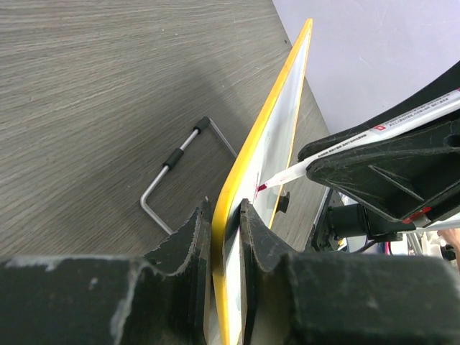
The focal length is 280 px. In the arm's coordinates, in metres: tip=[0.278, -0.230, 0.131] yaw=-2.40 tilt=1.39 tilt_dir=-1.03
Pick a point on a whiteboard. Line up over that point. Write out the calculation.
Whiteboard: at (249, 172)
Where the gripper would land: (113, 240)
Error right in the picture ~ -0.002 m
Error up in the picture ~ 0.014 m
Picture right, in the arm's axes = (cos(yaw), sin(yaw)) = (cos(-2.40), sin(-2.40)) = (-0.737, -0.675)
Picture up, in the arm's axes = (-sin(yaw), cos(yaw)) = (0.675, -0.737)
Move = error right * picture right + error up * picture up = -0.002 * (-0.737, -0.675) + 0.014 * (0.675, -0.737) = (0.011, -0.009) m
New position = tip + move = (0.278, -0.230) + (0.011, -0.009) = (0.289, -0.239) m
Length of the move = sqrt(0.011**2 + (-0.009)**2) = 0.014 m
Lined up before the move (within 0.02 m)? 0.014 < 0.02, so yes
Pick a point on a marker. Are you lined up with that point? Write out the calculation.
Marker: at (415, 118)
Where the gripper would land: (113, 240)
Error right in the picture ~ 0.065 m
Error up in the picture ~ 0.049 m
Picture right, in the arm's axes = (cos(yaw), sin(yaw)) = (cos(-2.40), sin(-2.40)) = (-0.737, -0.675)
Picture up, in the arm's axes = (-sin(yaw), cos(yaw)) = (0.675, -0.737)
Move = error right * picture right + error up * picture up = 0.065 * (-0.737, -0.675) + 0.049 * (0.675, -0.737) = (-0.015, -0.080) m
New position = tip + move = (0.278, -0.230) + (-0.015, -0.080) = (0.263, -0.310) m
Length of the move = sqrt((-0.015)**2 + (-0.080)**2) = 0.081 m
Lined up (within 0.02 m)? 0.081 >= 0.02, so no
